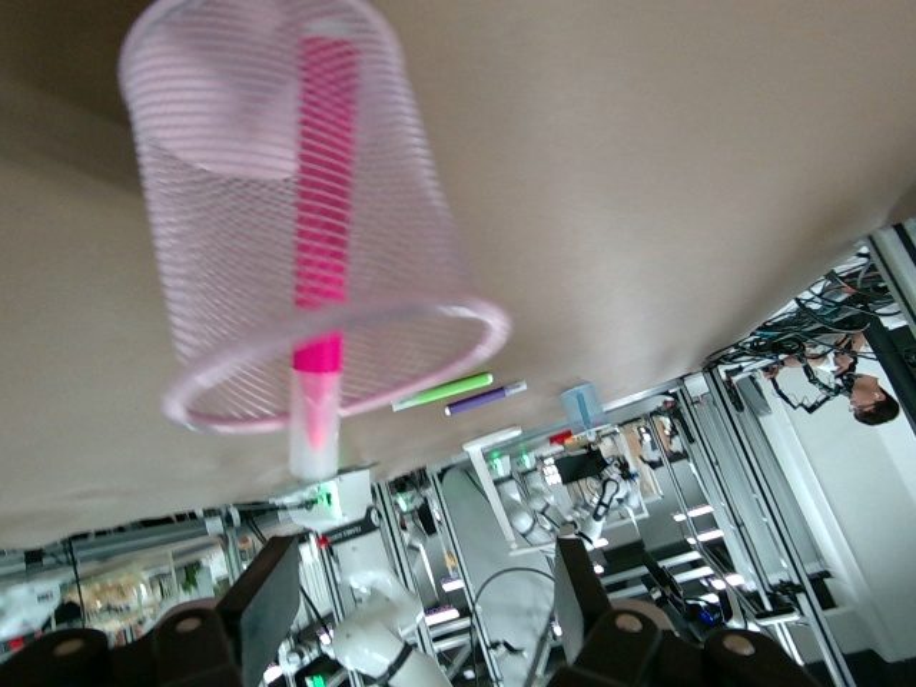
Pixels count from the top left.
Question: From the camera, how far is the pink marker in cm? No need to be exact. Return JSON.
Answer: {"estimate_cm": 13}

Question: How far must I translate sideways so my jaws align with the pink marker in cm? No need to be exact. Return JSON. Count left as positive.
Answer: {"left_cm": 2}

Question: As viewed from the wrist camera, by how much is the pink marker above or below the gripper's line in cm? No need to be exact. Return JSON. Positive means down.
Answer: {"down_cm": -14}

